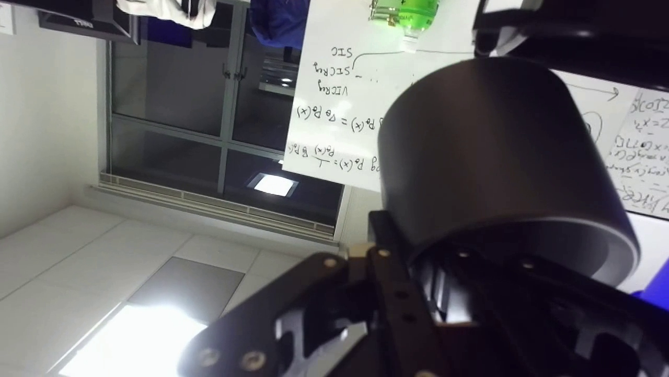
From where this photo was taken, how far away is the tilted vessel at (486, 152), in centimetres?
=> Close to 14 centimeters.
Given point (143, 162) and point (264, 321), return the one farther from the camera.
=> Point (143, 162) sits farther back.
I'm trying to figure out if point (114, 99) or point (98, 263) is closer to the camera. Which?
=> Point (98, 263), by the look of it.
